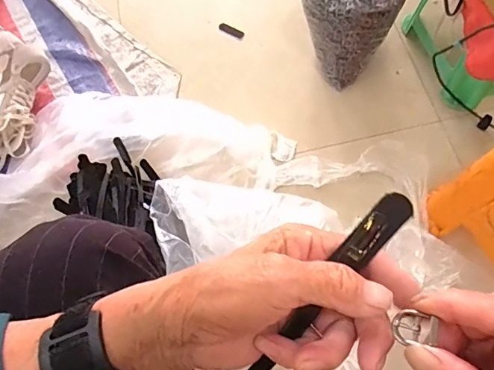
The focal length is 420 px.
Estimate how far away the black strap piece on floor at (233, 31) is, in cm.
93.1
